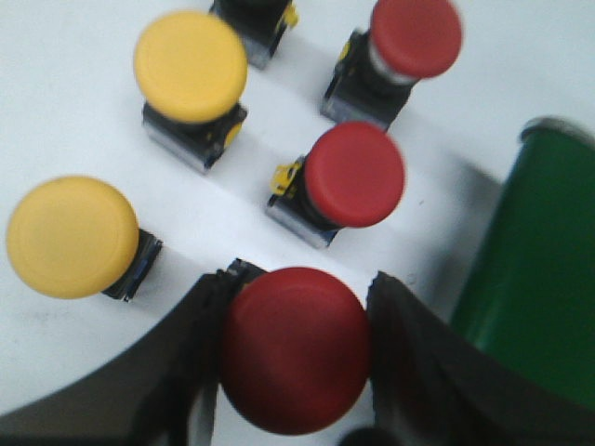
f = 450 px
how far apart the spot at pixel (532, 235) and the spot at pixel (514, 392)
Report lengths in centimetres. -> 12.7cm
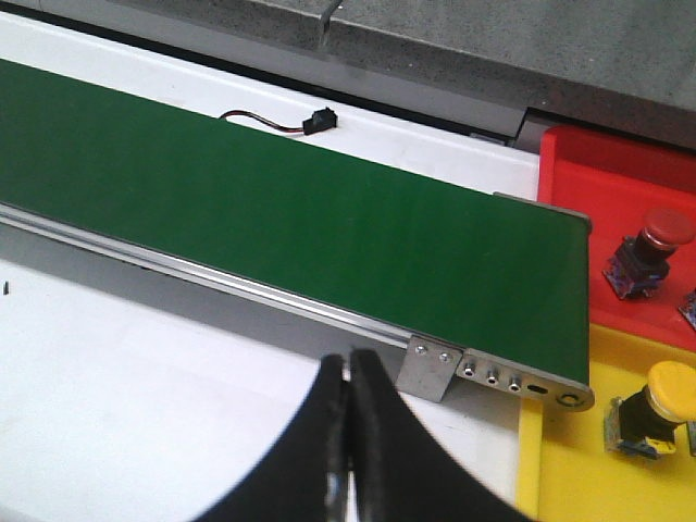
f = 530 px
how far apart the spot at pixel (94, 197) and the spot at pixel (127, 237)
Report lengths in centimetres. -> 4.9cm
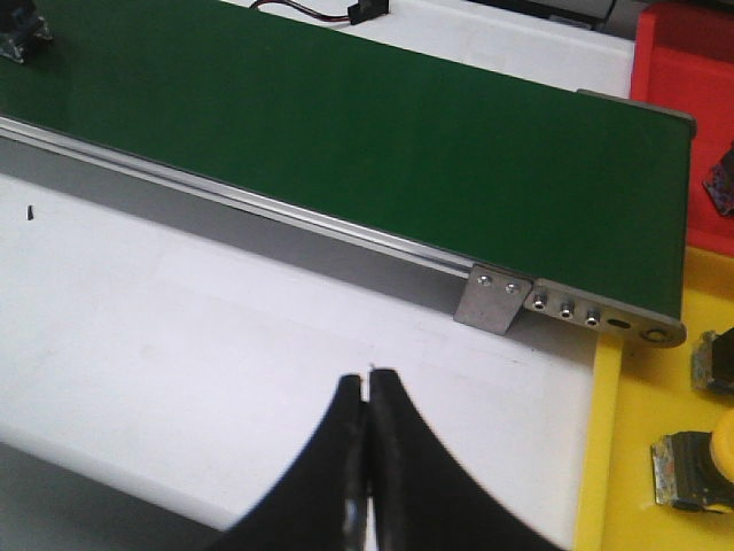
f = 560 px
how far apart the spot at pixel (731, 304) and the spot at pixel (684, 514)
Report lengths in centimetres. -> 14.5cm
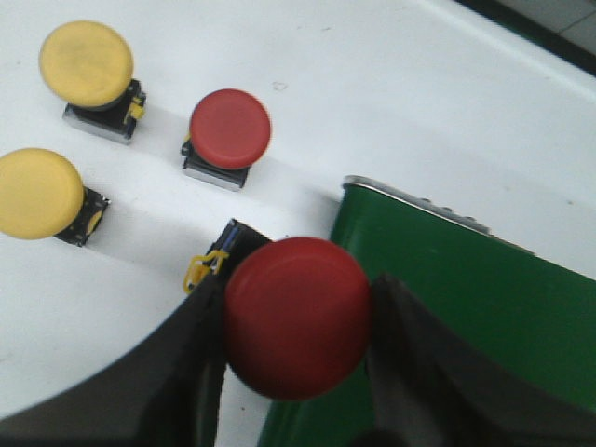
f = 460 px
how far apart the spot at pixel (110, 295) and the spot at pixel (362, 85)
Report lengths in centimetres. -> 20.9cm
